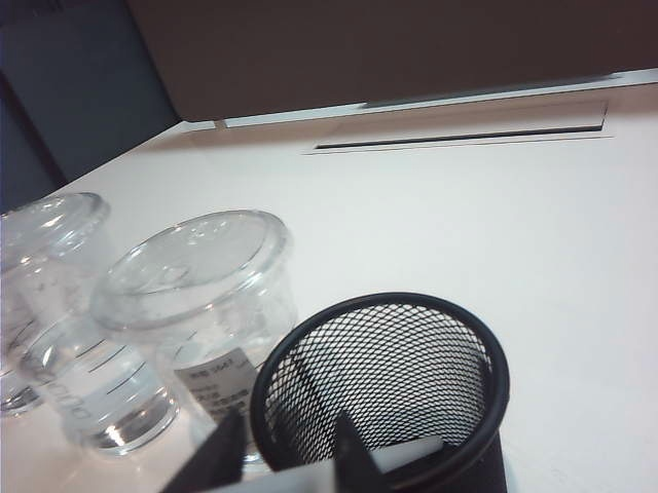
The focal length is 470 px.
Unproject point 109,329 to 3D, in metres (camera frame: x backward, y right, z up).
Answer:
(-0.192, -0.092, -0.034)

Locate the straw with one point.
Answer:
(308, 479)

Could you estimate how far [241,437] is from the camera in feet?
0.303

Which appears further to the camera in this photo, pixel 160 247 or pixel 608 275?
pixel 608 275

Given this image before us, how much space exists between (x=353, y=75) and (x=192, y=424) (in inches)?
23.64

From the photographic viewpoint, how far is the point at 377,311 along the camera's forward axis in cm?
20.0

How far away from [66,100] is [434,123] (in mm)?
2876

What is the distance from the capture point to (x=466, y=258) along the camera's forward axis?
371 millimetres

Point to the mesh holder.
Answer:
(386, 386)

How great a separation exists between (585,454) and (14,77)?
3.192m

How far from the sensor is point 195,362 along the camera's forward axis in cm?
20.2

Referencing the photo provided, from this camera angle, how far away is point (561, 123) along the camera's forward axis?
54.0 cm

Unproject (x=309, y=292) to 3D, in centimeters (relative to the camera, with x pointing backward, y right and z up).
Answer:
(-38.7, -2.1, -3.9)

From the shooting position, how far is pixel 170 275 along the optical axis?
0.690 feet

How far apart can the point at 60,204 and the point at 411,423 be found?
0.721ft

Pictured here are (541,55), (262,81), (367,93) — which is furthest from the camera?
(262,81)

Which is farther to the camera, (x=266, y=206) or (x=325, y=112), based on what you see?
(x=325, y=112)

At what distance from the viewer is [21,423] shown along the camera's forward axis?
344mm

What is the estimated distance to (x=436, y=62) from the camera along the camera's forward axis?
67.2 cm
